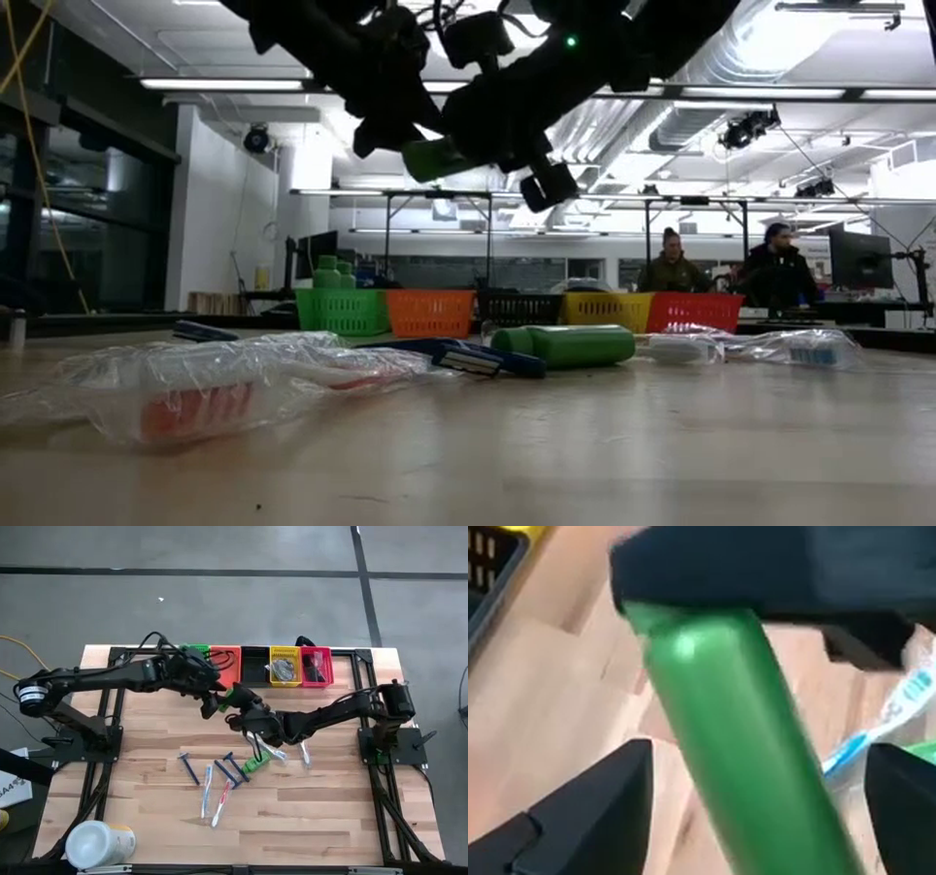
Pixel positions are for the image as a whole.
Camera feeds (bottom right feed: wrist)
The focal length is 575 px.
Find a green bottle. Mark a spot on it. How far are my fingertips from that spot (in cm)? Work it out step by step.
Where the fingertips would meet: at (764, 777), depth: about 11.0 cm
Green bottle: at (765, 801), depth: about 10.1 cm
Forward = object depth - fingertip depth = 10.1 - 11.0 = -0.9 cm
Right of the fingertips: about -0.1 cm
Down from the fingertips: about 0.3 cm
Distance = sqrt(forward^2 + right^2 + down^2) = sqrt((-0.9)^2 + (-0.1)^2 + 0.3^2) = 1.0 cm
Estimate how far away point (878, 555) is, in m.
0.104
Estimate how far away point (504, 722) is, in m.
0.305
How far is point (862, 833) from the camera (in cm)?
32.3
